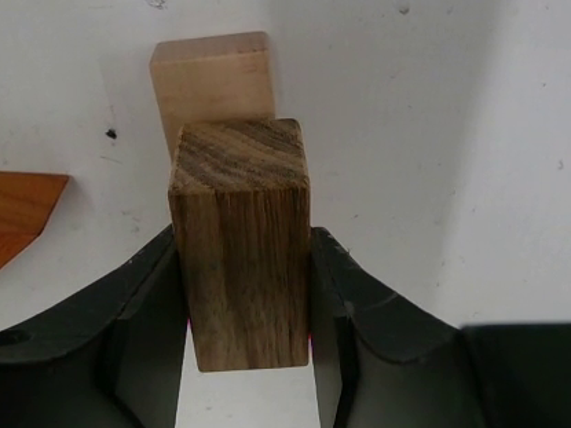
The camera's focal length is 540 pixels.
A straight line from point (x=97, y=299) to the table located at (x=512, y=47) would be 4.9 inches long.
The estimated depth of the dark-grained wood block located at (x=240, y=214) from the camera is 4.4 inches.
Of point (x=520, y=375) and the light tan block located at (x=212, y=79), the one in front from the camera's view is point (x=520, y=375).
